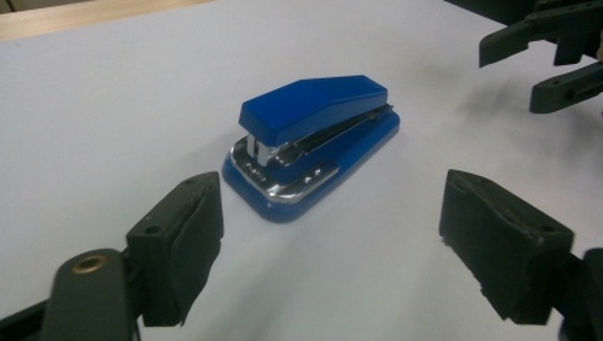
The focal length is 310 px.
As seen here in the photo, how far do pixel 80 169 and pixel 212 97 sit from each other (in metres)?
0.101

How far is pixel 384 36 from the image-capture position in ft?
1.178

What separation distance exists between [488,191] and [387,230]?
0.332 feet

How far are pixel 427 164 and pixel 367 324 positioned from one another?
125 mm

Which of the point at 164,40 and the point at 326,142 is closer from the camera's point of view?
the point at 326,142

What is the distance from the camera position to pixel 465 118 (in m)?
0.268

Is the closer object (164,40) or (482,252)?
(482,252)

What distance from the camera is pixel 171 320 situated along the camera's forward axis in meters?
0.069

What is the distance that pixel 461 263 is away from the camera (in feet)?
0.557

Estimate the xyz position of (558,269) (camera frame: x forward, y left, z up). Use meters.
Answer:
(0.064, -0.053, -0.020)

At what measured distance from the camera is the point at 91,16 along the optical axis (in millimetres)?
326

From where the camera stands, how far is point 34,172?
168 mm

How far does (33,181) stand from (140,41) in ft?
0.524

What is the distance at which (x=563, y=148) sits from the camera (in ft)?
0.852

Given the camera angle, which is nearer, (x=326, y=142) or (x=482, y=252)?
(x=482, y=252)

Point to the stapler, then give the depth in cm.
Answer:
(313, 142), 17.7 cm

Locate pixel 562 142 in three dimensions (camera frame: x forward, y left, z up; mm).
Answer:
(266, -226, 24)

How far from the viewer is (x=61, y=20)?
1.019 ft
